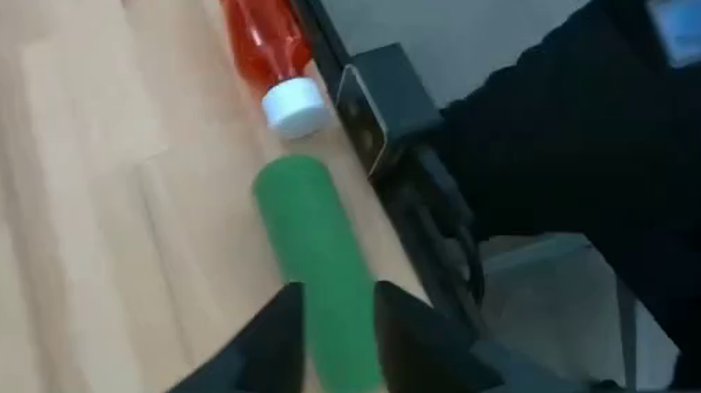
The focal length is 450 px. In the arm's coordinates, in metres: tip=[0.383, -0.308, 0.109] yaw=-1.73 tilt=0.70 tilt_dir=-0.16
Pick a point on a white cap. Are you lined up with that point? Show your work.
White cap: at (295, 107)
Going straight down, the gripper lands at: (320, 327)
Error right in the image ≈ -0.009 m
Error up in the image ≈ 0.100 m
Image right, in the arm's axes = (cos(yaw), sin(yaw)) = (cos(-1.73), sin(-1.73)) = (-0.159, -0.987)
Image up, in the arm's axes = (-sin(yaw), cos(yaw)) = (0.987, -0.159)
Move = error right · image right + error up · image up = -0.009 · (-0.159, -0.987) + 0.100 · (0.987, -0.159) = (0.100, -0.007) m
Target = tip + move = (0.383, -0.308) + (0.100, -0.007) = (0.483, -0.315) m
Distance to move = √(0.100² + (-0.007)²) = 0.100 m
Lined up (within 0.02 m)? 0.100 ≥ 0.02, so no
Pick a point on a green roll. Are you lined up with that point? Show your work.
Green roll: at (311, 234)
Going straight down, the gripper lands at: (320, 327)
Error right in the image ≈ -0.003 m
Error up in the image ≈ 0.036 m
Image right, in the arm's axes = (cos(yaw), sin(yaw)) = (cos(-1.73), sin(-1.73)) = (-0.159, -0.987)
Image up, in the arm's axes = (-sin(yaw), cos(yaw)) = (0.987, -0.159)
Move = error right · image right + error up · image up = -0.003 · (-0.159, -0.987) + 0.036 · (0.987, -0.159) = (0.036, -0.003) m
Target = tip + move = (0.383, -0.308) + (0.036, -0.003) = (0.419, -0.311) m
Distance to move = √(0.036² + (-0.003)²) = 0.036 m
Lined up (within 0.02 m)? 0.036 ≥ 0.02, so no
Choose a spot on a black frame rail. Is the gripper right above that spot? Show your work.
Black frame rail: at (380, 96)
Going straight down, the gripper lands at: (320, 327)
Error right in the image ≈ 0.024 m
Error up in the image ≈ 0.086 m
Image right, in the arm's axes = (cos(yaw), sin(yaw)) = (cos(-1.73), sin(-1.73)) = (-0.159, -0.987)
Image up, in the arm's axes = (-sin(yaw), cos(yaw)) = (0.987, -0.159)
Move = error right · image right + error up · image up = 0.024 · (-0.159, -0.987) + 0.086 · (0.987, -0.159) = (0.081, -0.037) m
Target = tip + move = (0.383, -0.308) + (0.081, -0.037) = (0.464, -0.345) m
Distance to move = √(0.081² + (-0.037)²) = 0.089 m
Lined up (within 0.02 m)? 0.089 ≥ 0.02, so no
